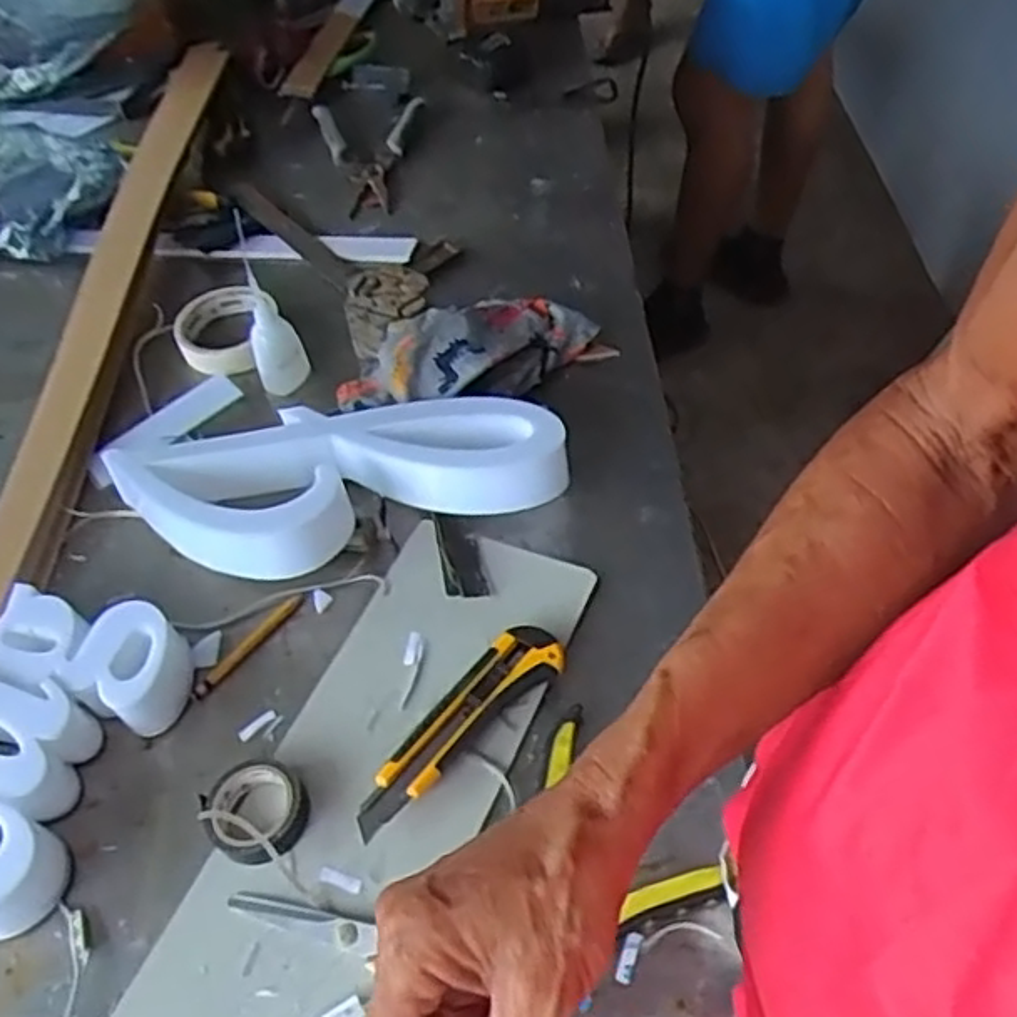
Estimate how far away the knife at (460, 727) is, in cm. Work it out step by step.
Edges: (357, 819), (557, 639)
Physical size across the view ~ 16.3 cm
Apparent size = sqrt((557 - 357)**2 + (819 - 639)**2) = 269 px
Focal length ~ 930 px
Distance from the camera = focal length * physical size / apparent size = 930 * 16.3 / 269 = 56.4 cm
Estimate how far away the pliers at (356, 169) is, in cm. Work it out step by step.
Edges: (422, 97), (351, 218)
Physical size across the view ~ 14.7 cm
Apparent size = sqrt((422 - 351)**2 + (218 - 97)**2) = 140 px
Distance from the camera = focal length * physical size / apparent size = 930 * 14.7 / 140 = 97.7 cm
